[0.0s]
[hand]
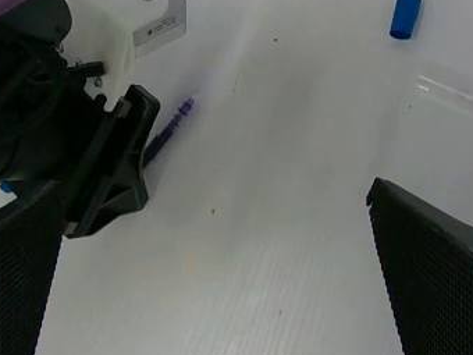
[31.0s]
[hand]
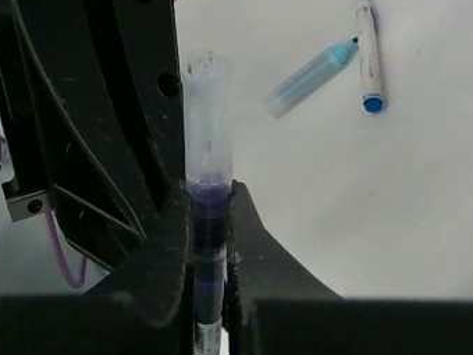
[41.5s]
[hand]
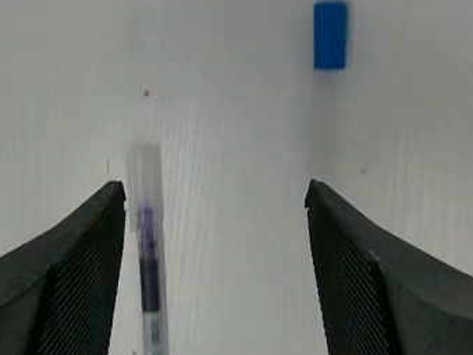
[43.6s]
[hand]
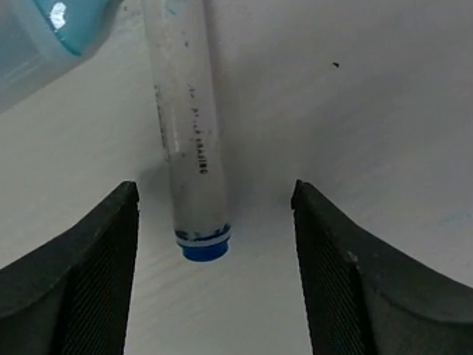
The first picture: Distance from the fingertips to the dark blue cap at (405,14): 272 mm.
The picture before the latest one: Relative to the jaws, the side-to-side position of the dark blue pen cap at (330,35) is 52 mm to the right.
